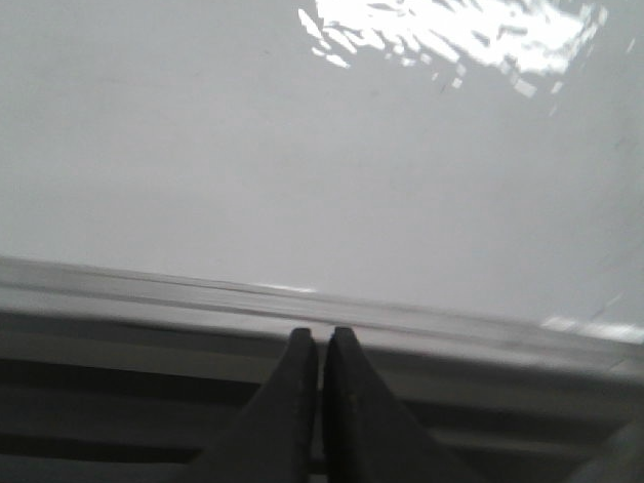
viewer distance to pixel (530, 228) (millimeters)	237
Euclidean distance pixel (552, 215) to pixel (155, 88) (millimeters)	186
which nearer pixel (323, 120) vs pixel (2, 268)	pixel (2, 268)
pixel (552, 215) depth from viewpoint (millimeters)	239
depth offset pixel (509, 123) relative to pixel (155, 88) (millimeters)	36
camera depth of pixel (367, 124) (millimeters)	219
